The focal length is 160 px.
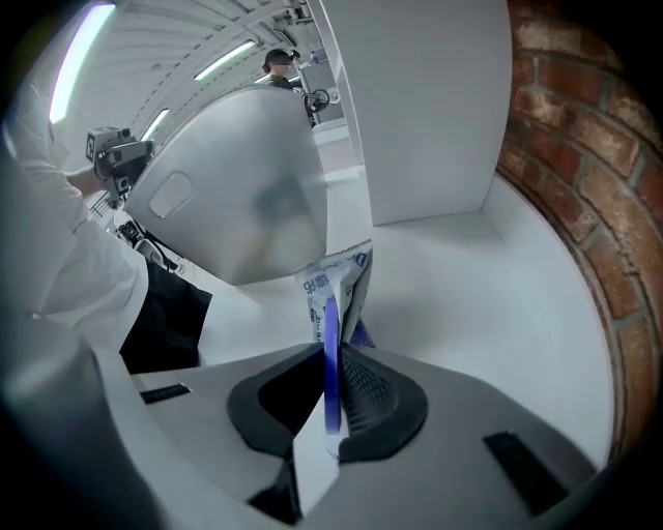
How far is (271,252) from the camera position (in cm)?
20.6

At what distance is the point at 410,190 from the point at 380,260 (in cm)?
12.1

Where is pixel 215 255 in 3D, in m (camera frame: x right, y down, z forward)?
(-0.169, -0.017, 0.197)

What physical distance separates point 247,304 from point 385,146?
325 mm

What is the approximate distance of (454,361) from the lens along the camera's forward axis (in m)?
0.138

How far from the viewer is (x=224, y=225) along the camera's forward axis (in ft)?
0.507

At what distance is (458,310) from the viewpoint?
16.6 centimetres

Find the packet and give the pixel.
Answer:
[337,276]

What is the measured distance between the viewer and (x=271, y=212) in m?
0.158

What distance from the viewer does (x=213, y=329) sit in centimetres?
24.7

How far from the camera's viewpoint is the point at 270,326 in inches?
8.70

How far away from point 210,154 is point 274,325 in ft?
0.728

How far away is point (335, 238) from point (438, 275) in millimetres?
184

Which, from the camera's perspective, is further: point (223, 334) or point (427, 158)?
point (223, 334)

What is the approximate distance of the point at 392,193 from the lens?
0.222 m

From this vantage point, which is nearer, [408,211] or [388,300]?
[388,300]

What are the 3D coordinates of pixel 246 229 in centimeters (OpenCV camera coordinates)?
(-10.1, -4.4, 16.6)

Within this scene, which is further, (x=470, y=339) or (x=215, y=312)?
(x=215, y=312)
